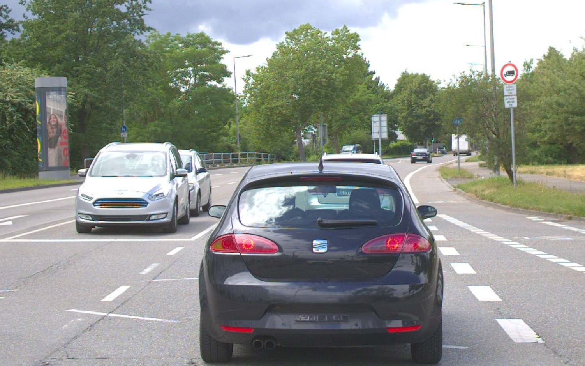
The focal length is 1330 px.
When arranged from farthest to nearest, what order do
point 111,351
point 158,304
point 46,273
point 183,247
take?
1. point 183,247
2. point 46,273
3. point 158,304
4. point 111,351

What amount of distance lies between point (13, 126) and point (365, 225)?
187 ft

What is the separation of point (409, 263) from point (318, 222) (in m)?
0.85

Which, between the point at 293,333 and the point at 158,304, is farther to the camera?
the point at 158,304

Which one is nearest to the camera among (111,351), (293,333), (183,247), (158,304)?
(293,333)

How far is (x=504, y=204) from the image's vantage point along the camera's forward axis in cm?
3447

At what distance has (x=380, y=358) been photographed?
870 centimetres

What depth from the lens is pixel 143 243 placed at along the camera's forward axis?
2277 centimetres

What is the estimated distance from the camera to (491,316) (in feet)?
41.7

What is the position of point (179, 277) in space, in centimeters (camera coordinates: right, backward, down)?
(-141, -1662, 117)

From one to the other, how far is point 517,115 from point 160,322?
2766 centimetres

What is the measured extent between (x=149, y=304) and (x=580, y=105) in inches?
2147

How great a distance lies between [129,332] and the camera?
38.2 feet

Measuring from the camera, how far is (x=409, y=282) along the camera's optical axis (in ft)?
28.3

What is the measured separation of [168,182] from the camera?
81.7 ft

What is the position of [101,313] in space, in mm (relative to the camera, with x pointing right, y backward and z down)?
(-1858, -12991, 1255)

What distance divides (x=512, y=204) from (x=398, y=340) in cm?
2552

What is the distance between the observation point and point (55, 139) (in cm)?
6171

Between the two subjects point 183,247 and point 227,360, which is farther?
point 183,247

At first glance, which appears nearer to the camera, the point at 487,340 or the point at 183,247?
the point at 487,340

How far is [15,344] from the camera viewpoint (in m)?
10.9

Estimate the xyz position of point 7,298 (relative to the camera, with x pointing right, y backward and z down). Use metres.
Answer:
(-3.08, -14.48, 1.24)

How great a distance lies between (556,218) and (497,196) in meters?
7.27
